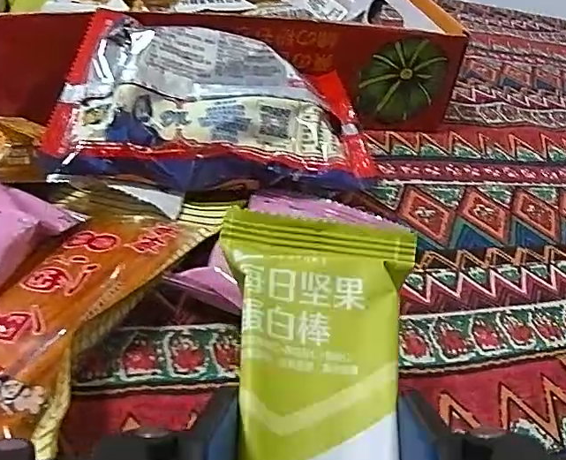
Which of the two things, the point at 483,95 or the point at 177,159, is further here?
the point at 483,95

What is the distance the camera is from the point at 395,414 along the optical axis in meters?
0.140

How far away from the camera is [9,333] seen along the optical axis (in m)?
0.202

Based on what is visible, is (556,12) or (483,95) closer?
(483,95)

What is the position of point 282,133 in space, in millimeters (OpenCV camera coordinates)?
(-1, -43, 294)

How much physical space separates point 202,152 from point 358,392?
161 mm

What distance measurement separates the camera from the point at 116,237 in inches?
10.09

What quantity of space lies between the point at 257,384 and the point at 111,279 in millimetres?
104

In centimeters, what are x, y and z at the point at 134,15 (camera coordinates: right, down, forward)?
(-7.5, -10.6, 31.2)

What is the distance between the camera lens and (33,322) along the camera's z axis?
20.7cm

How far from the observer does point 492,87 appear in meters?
0.485

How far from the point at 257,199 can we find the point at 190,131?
42mm

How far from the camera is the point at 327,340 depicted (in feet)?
0.496

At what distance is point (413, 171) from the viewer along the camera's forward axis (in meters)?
0.360

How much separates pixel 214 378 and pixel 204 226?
0.070 m

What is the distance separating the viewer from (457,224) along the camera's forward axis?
1.064 ft

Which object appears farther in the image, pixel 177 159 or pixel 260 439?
pixel 177 159

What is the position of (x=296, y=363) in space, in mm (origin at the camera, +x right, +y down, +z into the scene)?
(3, 30, 147)

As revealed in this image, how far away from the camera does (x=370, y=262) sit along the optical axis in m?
0.167

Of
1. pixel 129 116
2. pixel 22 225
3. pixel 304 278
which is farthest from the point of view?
pixel 129 116

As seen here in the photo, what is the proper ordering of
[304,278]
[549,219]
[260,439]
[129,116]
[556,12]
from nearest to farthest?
[260,439]
[304,278]
[129,116]
[549,219]
[556,12]

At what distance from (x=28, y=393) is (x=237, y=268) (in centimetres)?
7.7

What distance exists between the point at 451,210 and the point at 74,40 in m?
0.211
